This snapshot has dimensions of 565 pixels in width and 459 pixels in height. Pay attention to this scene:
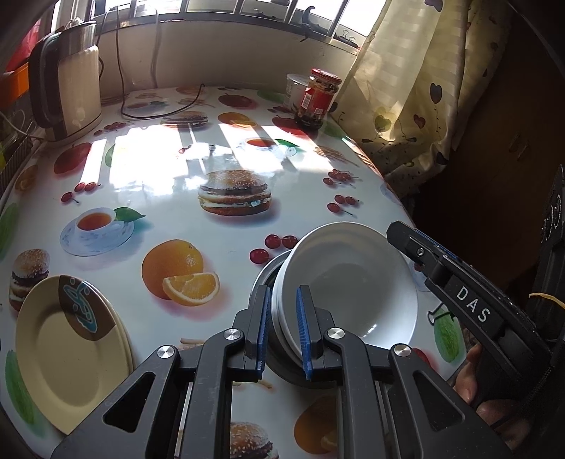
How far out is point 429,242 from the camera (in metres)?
0.117

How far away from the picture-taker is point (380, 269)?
0.156 meters

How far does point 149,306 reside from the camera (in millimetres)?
163

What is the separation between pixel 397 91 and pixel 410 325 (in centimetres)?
56.3

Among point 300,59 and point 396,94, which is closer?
point 396,94

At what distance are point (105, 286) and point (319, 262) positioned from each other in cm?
20.1

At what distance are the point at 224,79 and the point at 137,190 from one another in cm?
44.7

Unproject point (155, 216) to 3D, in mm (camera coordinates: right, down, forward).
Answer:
(-141, -23, 215)

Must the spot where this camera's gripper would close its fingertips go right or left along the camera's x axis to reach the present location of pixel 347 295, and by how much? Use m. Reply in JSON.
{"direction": "right", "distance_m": 0.052}

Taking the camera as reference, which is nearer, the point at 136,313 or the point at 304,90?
the point at 136,313

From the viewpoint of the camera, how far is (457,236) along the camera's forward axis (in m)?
0.733

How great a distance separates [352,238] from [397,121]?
56.6 cm

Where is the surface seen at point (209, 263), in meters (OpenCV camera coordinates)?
(-0.070, 0.027, 0.206)

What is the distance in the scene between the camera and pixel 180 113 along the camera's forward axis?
1.135 feet

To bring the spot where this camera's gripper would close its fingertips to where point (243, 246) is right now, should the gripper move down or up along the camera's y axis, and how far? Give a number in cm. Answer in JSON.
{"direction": "up", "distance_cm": 2.4}

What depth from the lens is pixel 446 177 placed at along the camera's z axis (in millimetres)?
726

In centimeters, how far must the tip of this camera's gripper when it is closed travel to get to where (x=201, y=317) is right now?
9.1

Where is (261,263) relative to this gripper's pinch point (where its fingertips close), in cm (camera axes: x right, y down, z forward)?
(-2.0, -0.7, 9.2)

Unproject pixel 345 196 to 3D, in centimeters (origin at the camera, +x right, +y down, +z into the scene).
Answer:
(10.1, -6.3, 32.6)

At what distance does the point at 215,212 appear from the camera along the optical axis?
24.1 centimetres

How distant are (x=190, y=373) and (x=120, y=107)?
0.540m

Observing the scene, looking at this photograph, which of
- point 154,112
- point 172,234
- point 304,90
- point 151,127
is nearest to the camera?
point 172,234

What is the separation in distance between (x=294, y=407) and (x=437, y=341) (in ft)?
0.732

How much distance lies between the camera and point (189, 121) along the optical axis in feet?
1.102

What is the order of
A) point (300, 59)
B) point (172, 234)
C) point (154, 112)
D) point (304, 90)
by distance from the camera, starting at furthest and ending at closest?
point (300, 59)
point (304, 90)
point (154, 112)
point (172, 234)

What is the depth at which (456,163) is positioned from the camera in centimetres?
67.6
